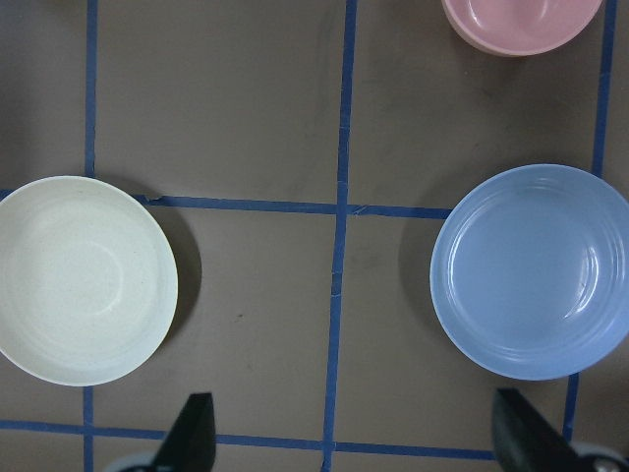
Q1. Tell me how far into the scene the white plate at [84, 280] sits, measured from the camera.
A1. about 17.7 in

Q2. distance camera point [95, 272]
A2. about 17.7 in

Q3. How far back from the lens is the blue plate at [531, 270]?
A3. about 17.2 in

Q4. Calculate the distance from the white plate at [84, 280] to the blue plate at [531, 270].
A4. about 17.1 in

